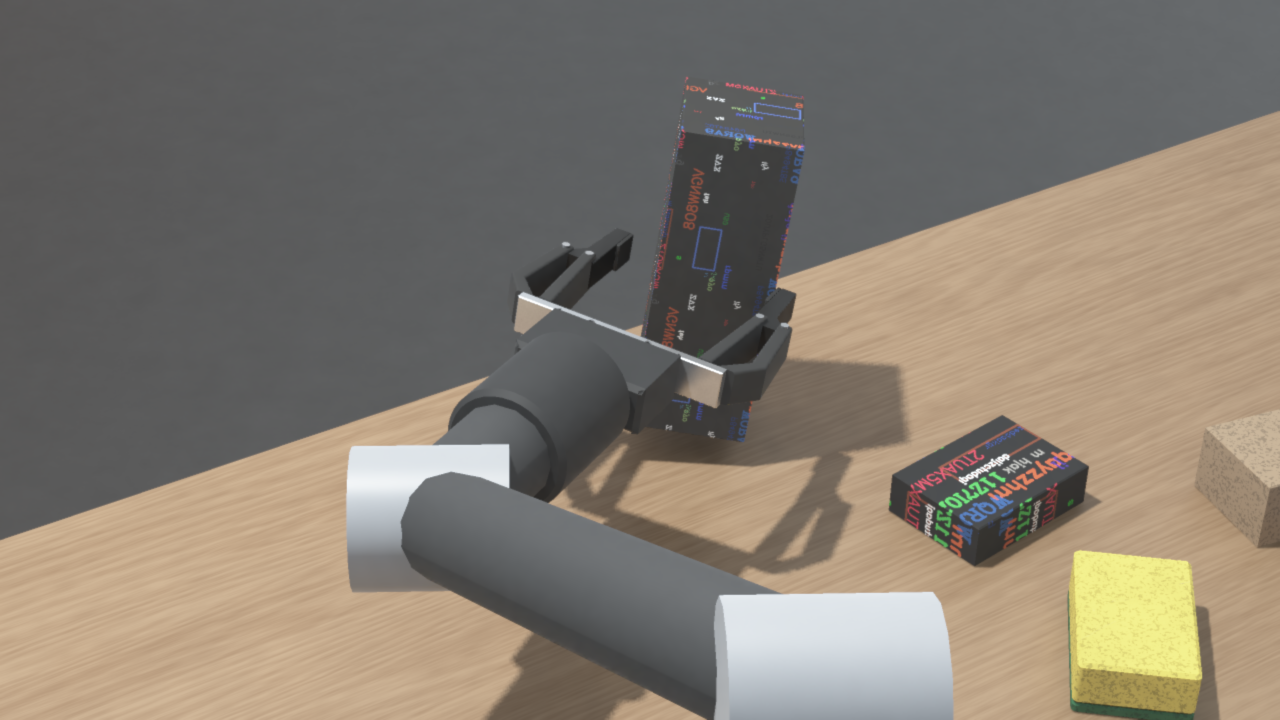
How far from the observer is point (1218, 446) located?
4.289 ft

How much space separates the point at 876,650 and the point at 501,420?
1.253 feet

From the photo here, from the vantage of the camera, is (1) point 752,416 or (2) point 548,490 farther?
(1) point 752,416

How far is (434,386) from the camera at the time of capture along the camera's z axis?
9.770 feet

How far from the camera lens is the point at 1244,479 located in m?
1.29

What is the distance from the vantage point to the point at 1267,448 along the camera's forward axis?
51.13 inches

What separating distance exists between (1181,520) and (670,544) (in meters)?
0.30

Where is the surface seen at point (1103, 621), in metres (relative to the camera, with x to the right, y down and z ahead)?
(0.242, 0.137, 1.185)

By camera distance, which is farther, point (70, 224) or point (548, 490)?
point (70, 224)

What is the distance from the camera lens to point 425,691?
1.18 meters

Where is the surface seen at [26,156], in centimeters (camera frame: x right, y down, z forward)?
(-93.9, -31.2, 347.5)

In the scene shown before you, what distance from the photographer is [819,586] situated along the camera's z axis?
125.6 cm

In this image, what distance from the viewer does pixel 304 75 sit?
3720mm

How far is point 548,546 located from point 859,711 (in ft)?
0.69

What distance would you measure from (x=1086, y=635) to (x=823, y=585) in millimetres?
154

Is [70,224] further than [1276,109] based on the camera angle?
No

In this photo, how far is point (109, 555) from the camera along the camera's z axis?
4.156 ft
